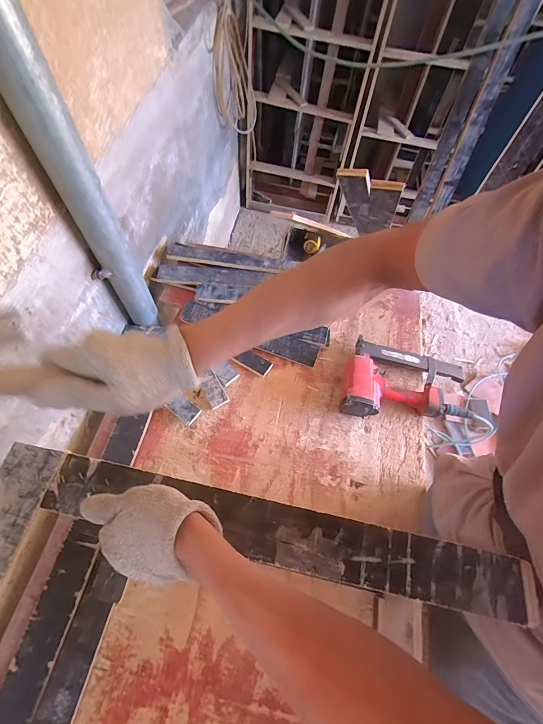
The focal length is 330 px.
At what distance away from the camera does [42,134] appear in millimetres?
489

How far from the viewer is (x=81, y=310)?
736mm

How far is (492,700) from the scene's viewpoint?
1.567ft

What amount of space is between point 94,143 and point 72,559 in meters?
0.84

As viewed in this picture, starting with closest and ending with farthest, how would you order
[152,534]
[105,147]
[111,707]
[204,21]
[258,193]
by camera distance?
[152,534] → [111,707] → [105,147] → [204,21] → [258,193]

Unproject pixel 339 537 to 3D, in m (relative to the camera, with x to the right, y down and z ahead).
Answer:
(0.074, 0.191, 0.361)

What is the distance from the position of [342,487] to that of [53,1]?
103.4cm

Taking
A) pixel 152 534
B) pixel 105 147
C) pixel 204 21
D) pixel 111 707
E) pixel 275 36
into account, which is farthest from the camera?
pixel 275 36

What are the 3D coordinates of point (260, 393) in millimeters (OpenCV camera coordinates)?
(-29, 83, 862)

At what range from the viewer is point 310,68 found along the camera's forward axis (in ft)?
5.02

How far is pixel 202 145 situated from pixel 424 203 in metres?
1.15

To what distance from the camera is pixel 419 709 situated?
8.13 inches

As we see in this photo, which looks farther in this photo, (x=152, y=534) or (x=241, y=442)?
(x=241, y=442)

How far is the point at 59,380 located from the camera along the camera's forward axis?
0.27 metres

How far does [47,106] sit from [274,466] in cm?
75.4

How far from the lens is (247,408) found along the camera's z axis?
84.4 centimetres

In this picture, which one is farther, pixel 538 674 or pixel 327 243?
pixel 327 243

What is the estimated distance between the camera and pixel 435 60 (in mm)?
1343

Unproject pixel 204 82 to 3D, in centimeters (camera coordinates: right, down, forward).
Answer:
(-23.7, -98.4, 116.4)

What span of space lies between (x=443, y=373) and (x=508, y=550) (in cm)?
58.7

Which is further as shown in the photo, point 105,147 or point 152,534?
point 105,147

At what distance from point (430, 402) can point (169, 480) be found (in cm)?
68.9

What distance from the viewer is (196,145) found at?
117.8cm
